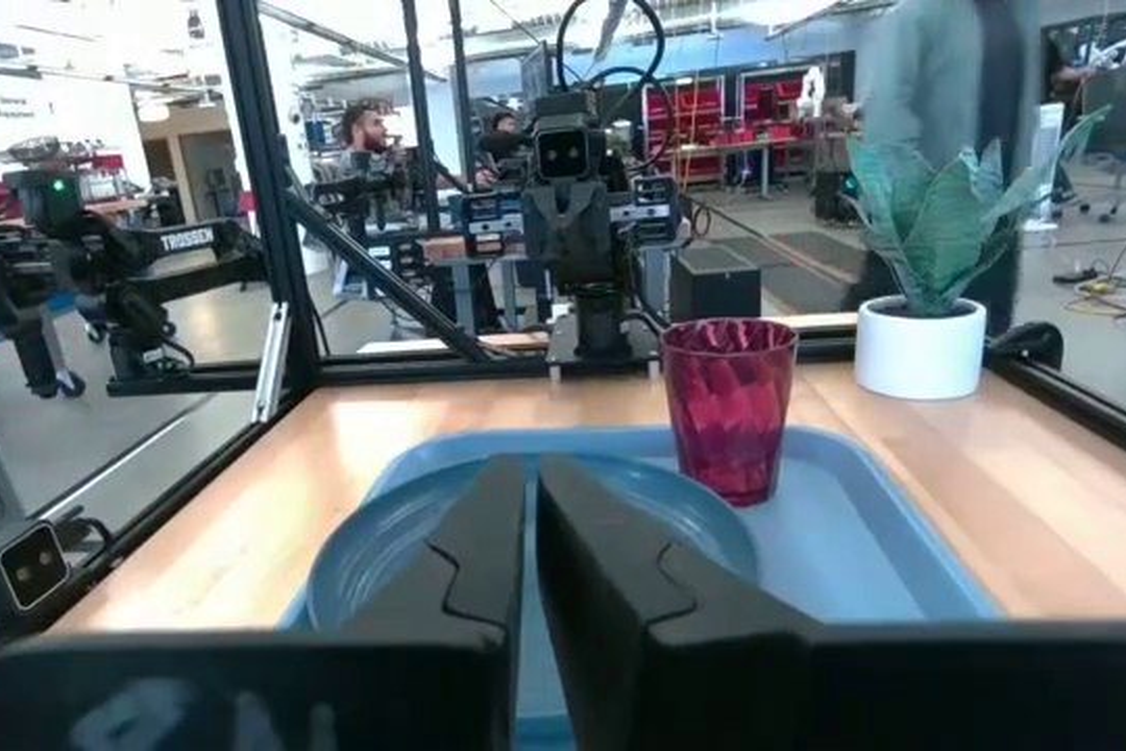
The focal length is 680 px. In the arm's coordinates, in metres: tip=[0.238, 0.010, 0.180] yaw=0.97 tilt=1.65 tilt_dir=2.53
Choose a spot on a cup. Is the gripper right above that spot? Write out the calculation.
Cup: at (703, 355)
Going straight down, the gripper lands: below the picture
Offset right in the picture ≈ 0.132 m
Offset up in the picture ≈ 0.317 m
Picture right, in the arm's axes = (cos(yaw), sin(yaw)) = (cos(0.97), sin(0.97)) = (0.565, 0.825)
Picture up, in the arm's axes = (-sin(yaw), cos(yaw)) = (-0.825, 0.565)
Move = offset right × picture right + offset up × picture up = 0.132 × (0.565, 0.825) + 0.317 × (-0.825, 0.565) = (-0.187, 0.288) m
New position = tip + move = (0.238, 0.010) + (-0.187, 0.288) = (0.051, 0.298) m
Distance to move = √((-0.187)² + 0.288²) = 0.343 m
Lined up (within 0.02 m)? 0.343 ≥ 0.02, so no
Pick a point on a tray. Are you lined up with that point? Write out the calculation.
Tray: at (837, 545)
Going straight down, the gripper lands: below the picture
Offset right in the picture ≈ 0.192 m
Offset up in the picture ≈ 0.259 m
Picture right, in the arm's axes = (cos(yaw), sin(yaw)) = (cos(0.97), sin(0.97)) = (0.565, 0.825)
Picture up, in the arm's axes = (-sin(yaw), cos(yaw)) = (-0.825, 0.565)
Move = offset right × picture right + offset up × picture up = 0.192 × (0.565, 0.825) + 0.259 × (-0.825, 0.565) = (-0.105, 0.305) m
New position = tip + move = (0.238, 0.010) + (-0.105, 0.305) = (0.133, 0.315) m
Distance to move = √((-0.105)² + 0.305²) = 0.323 m
Lined up (within 0.02 m)? 0.323 ≥ 0.02, so no
